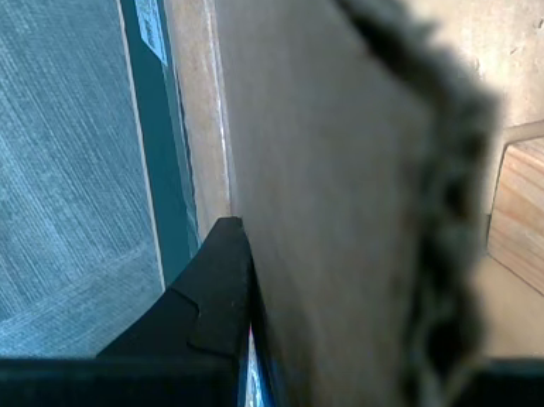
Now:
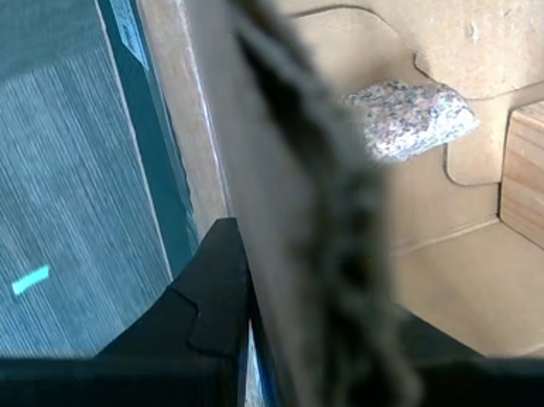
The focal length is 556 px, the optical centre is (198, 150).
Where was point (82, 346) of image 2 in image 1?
[12, 251]
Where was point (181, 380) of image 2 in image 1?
on the gripper
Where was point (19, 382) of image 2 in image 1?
on the gripper
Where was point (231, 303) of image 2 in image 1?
on the gripper
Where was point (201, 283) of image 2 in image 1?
on the gripper
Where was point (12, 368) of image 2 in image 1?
on the gripper
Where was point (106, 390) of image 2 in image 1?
on the gripper
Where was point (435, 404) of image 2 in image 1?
on the gripper
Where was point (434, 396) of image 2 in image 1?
on the gripper
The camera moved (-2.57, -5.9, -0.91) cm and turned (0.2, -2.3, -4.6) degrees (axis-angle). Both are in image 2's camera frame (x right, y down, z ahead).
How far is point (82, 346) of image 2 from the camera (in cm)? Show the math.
In image 1: (12, 251)
Lens distortion: small
With the camera's turn undone = (12, 251) rotated by (-0.2, 2.3, 4.6) degrees = (29, 238)
Parallax in y = 238 − 346 = -108 px
Pixels from centre = 238 − 150 = 88 px
Depth = (focal length × move down − pixels from centre × move ahead) ÷ parallax = (556 × (-5.9) − 88 × (-0.91)) ÷ (-108) = (-3280.4 − (-80.08)) ÷ (-108) = -3200.32 ÷ (-108) = 29.6 cm
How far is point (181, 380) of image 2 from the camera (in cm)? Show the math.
In image 1: it moves with the camera, so can't triangulate
Depth ≈ 3.3 cm
